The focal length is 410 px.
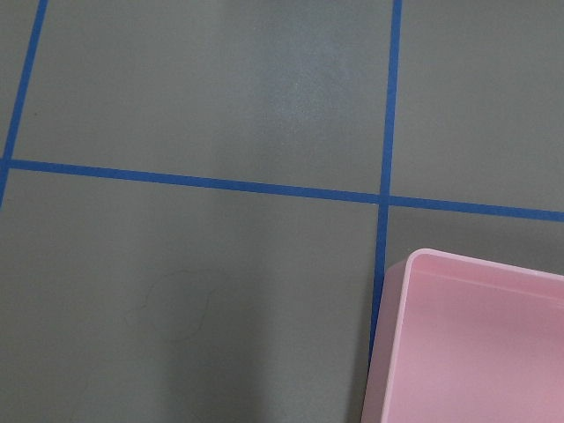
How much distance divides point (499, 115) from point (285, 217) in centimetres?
25.6

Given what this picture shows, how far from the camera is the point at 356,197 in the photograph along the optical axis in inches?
16.77

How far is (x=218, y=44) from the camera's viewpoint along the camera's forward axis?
454 millimetres

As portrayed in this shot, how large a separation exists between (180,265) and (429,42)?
364 millimetres

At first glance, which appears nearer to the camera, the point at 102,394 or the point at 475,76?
the point at 102,394

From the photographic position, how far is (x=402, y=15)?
45.8cm

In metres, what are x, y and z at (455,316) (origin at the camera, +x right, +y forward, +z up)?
(0.171, 0.404, -0.106)

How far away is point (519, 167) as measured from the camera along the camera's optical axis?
42.9cm

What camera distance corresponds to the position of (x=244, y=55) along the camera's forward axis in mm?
452

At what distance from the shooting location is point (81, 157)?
435mm

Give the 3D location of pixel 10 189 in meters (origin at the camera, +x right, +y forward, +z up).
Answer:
(-0.289, 0.431, 0.022)

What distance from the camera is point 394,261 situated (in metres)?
0.415

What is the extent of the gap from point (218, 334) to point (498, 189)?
1.062 ft

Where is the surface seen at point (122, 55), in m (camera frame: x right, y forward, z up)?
(-0.178, 0.453, 0.172)

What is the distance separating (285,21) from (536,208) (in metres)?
0.337

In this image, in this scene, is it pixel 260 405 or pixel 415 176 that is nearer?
pixel 260 405

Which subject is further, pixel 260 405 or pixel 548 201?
pixel 548 201

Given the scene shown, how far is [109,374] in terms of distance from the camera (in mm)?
400

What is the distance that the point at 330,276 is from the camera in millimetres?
413

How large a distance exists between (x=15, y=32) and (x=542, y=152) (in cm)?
59.6

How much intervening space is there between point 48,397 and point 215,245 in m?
0.218
